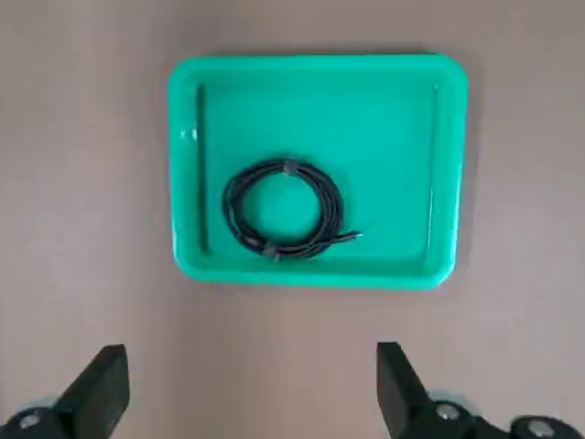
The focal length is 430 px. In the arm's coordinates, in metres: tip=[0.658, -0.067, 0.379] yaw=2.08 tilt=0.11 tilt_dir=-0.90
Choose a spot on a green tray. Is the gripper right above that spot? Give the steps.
Green tray: at (377, 119)
Spot straight below the gripper: (305, 200)
Offset right in the image ~ 0.084 m
Offset up in the image ~ 0.095 m
Image right, in the arm's axes = (cos(yaw), sin(yaw)) = (cos(2.08), sin(2.08)) = (-0.487, 0.873)
Image up, in the arm's axes = (-sin(yaw), cos(yaw)) = (-0.873, -0.487)
Move = offset right * image right + offset up * image up = 0.084 * (-0.487, 0.873) + 0.095 * (-0.873, -0.487) = (-0.124, 0.027) m
New position = tip + move = (0.658, -0.067) + (-0.124, 0.027) = (0.534, -0.040) m
Distance to move = sqrt((-0.124)**2 + 0.027**2) = 0.127 m
Lined up (within 0.02 m)? 0.127 >= 0.02, so no
